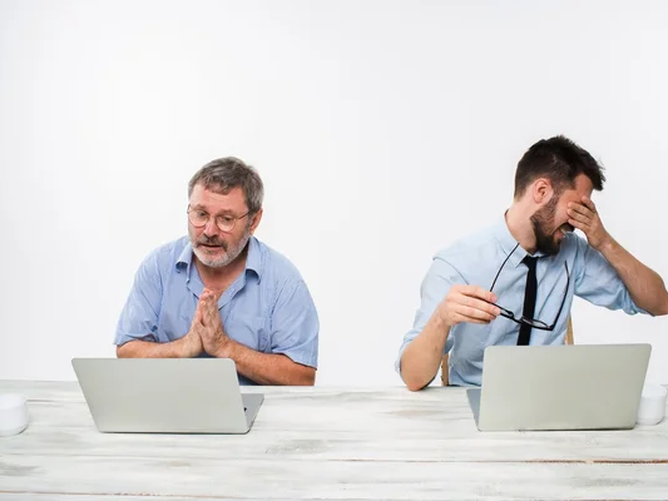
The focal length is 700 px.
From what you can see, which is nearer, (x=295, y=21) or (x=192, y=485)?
(x=192, y=485)

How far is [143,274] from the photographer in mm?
2317

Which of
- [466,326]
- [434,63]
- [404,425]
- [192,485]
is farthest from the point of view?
[434,63]

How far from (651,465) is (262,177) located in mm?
1725

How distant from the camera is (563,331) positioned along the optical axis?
2249 millimetres

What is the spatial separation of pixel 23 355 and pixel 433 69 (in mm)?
2000

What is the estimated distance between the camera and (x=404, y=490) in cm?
126

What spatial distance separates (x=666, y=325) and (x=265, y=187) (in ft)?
5.26

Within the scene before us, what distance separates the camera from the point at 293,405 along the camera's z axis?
168 cm

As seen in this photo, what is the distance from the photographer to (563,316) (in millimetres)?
2240

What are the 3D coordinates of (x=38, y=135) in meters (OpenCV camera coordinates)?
(-1.15, -0.44, 2.73)

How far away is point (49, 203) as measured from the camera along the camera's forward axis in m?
2.77

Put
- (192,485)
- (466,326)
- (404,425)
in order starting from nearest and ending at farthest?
(192,485) < (404,425) < (466,326)

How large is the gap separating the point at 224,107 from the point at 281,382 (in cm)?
110

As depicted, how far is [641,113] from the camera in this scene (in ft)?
8.28

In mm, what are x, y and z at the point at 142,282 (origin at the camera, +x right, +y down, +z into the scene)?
(-630, 105, 2313)

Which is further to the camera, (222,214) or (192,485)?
(222,214)

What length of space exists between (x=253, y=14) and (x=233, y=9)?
0.08 m

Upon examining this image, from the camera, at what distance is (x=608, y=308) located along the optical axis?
2.40m

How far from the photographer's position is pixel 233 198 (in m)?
2.35

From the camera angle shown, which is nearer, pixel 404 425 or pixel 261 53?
pixel 404 425

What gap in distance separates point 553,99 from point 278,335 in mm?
1307

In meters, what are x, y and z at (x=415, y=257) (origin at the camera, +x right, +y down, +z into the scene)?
(0.31, 0.03, 2.69)
